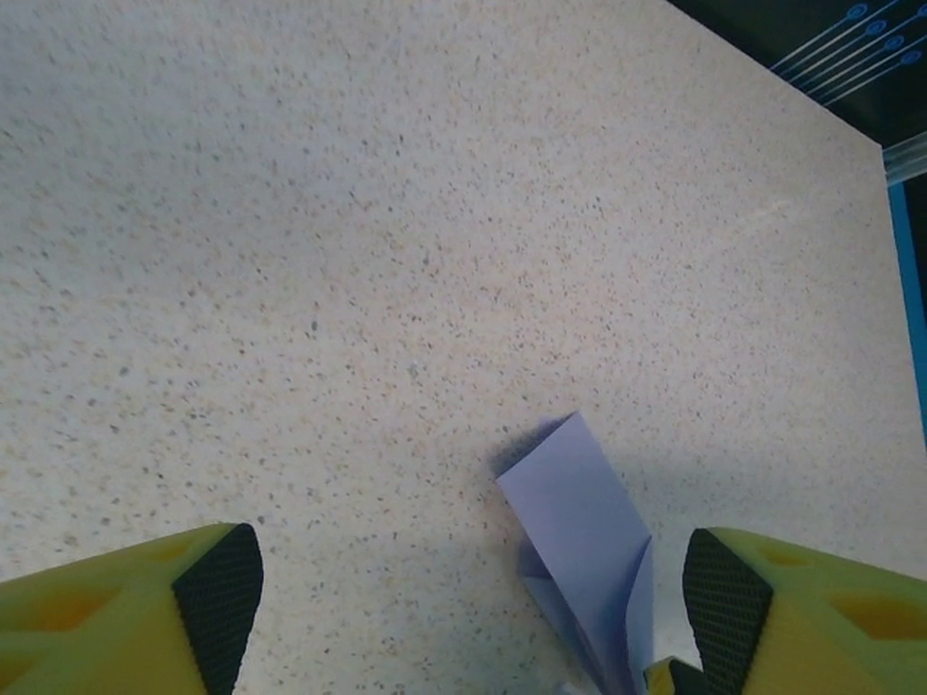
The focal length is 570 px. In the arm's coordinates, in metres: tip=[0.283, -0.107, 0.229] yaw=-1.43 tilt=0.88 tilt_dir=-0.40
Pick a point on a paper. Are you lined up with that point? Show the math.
Paper: at (587, 553)
Spot straight below the gripper: (237, 510)
Offset right in the picture ≈ 0.217 m
Offset up in the picture ≈ -0.030 m
Picture right, in the arm's axes = (cos(yaw), sin(yaw)) = (cos(-1.43), sin(-1.43)) = (0.140, -0.990)
Picture up, in the arm's axes = (-sin(yaw), cos(yaw)) = (0.990, 0.140)
Move = offset right × picture right + offset up × picture up = 0.217 × (0.140, -0.990) + (-0.030) × (0.990, 0.140) = (0.001, -0.219) m
New position = tip + move = (0.283, -0.107) + (0.001, -0.219) = (0.284, -0.326) m
Length of the move = √(0.001² + (-0.219)²) = 0.219 m
Lined up (within 0.02 m)? 0.219 ≥ 0.02, so no
